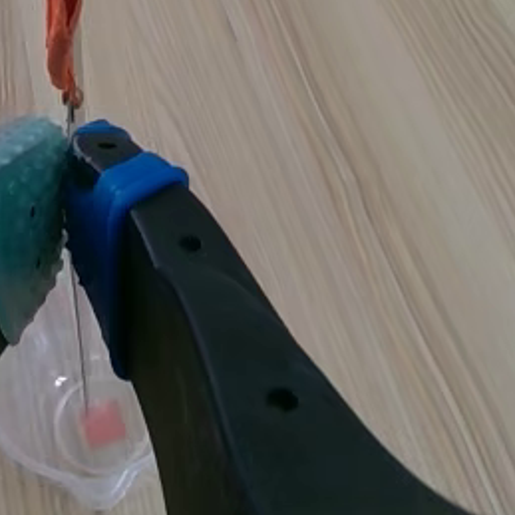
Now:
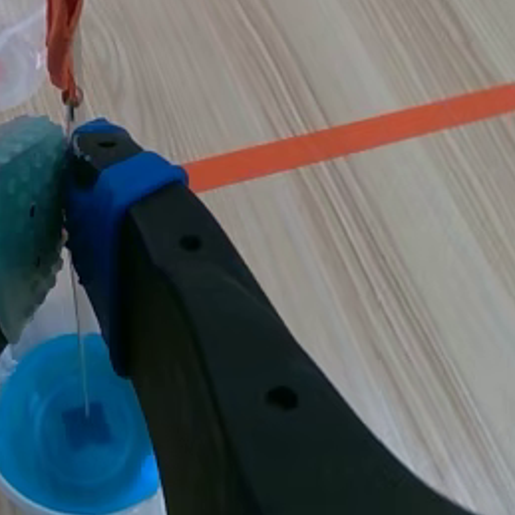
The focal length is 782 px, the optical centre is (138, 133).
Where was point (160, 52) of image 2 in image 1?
hidden
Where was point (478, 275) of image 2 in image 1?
out of view
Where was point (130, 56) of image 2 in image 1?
hidden
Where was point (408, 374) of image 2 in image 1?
out of view
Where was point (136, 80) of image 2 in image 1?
hidden
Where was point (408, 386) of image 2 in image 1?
out of view
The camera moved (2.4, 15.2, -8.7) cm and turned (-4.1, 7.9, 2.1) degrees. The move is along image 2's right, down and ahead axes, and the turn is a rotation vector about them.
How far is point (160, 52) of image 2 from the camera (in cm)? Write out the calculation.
Same point in image 1: hidden, so can't triangulate
Depth by eye: about 50.4 cm
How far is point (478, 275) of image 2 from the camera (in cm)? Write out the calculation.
Same point in image 1: out of view, so can't triangulate
Depth by eye: about 43.5 cm
